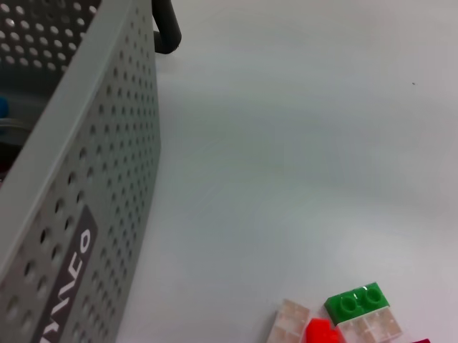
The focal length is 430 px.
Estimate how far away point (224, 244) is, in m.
0.27
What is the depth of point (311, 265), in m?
0.26
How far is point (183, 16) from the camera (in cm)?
40.5
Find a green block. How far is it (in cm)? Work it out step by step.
Pixel: (348, 305)
Edge pixels: (328, 312), (382, 293)
Size in the image = √((382 − 328)² + (312 − 293)²) = 57 px
Physical size ≈ 3.1 cm
Depth = focal length × physical size ÷ size in the image = 430 × 3.1 ÷ 57 = 23.4 cm
